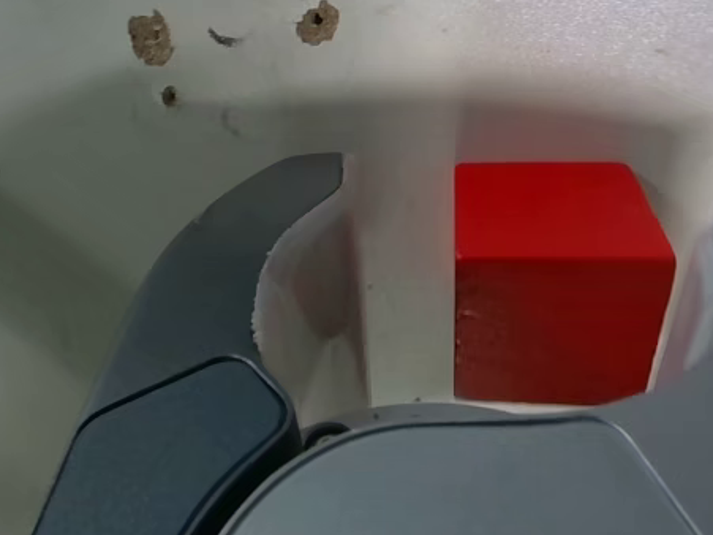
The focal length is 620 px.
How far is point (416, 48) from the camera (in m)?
0.129
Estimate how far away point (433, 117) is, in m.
0.137
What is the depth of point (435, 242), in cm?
15.3
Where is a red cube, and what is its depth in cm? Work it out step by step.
Location: (573, 325)
Edges: (456, 284), (671, 284)
Span in pixels = 671 - 456 = 215 px
Real span: about 3.7 cm
Depth = focal length * real span / span in pixels = 620 * 3.7 / 215 = 10.7 cm
